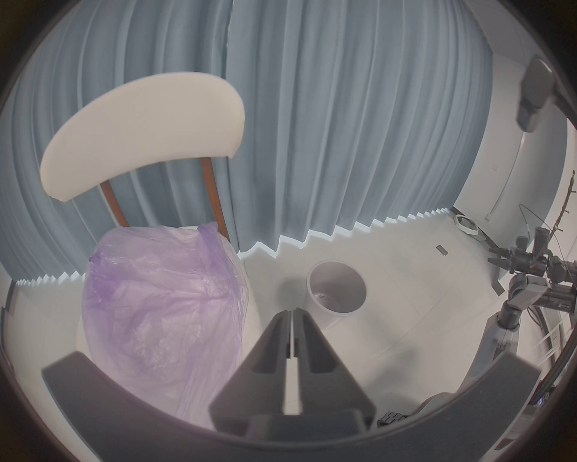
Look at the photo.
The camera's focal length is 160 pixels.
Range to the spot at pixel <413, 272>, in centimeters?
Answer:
Somewhere near 87.2 centimeters.
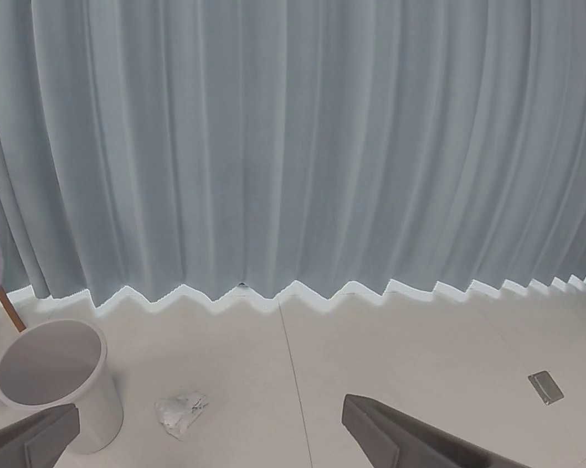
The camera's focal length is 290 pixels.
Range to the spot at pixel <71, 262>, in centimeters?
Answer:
Somewhere near 76.9 centimeters.
